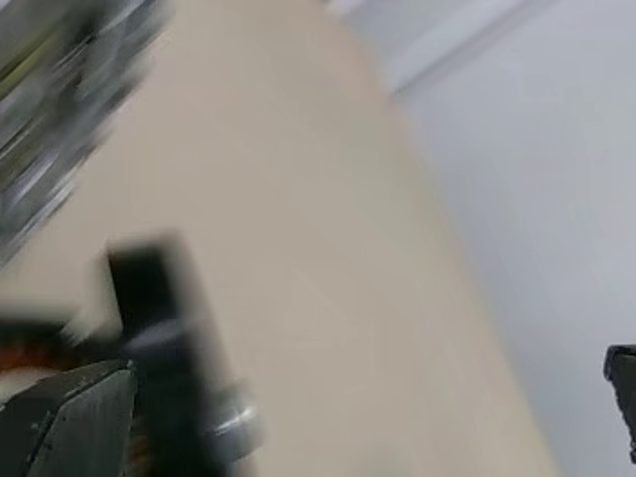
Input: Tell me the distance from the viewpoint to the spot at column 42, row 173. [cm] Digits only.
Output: 13.1
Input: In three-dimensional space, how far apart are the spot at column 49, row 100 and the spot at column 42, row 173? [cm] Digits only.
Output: 1.6
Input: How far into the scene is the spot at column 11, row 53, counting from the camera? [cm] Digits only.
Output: 10.8
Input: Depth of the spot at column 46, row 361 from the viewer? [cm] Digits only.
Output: 14.9
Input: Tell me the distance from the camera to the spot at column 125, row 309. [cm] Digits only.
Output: 13.6
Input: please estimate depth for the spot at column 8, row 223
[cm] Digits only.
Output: 13.3
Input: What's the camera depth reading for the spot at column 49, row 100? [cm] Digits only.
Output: 12.1
